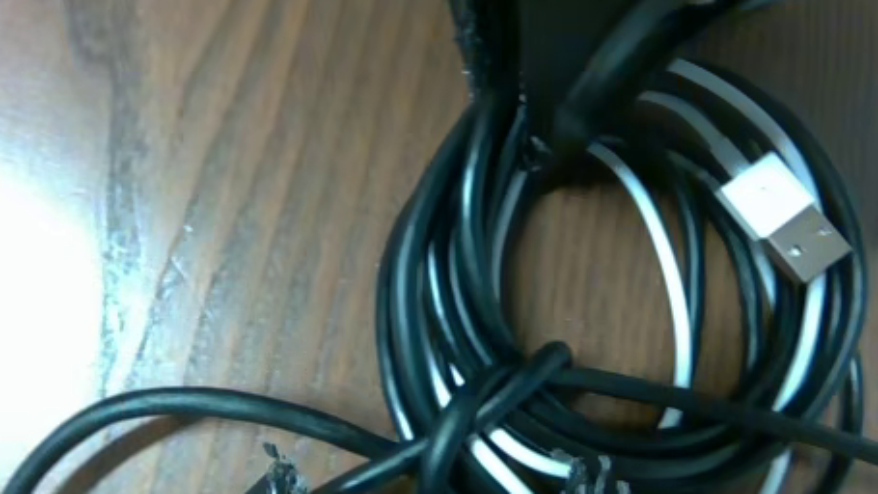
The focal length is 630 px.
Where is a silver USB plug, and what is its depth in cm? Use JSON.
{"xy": [767, 199], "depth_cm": 12.7}
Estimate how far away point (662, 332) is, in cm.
14.9
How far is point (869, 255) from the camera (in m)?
0.163
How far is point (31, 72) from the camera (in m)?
0.133
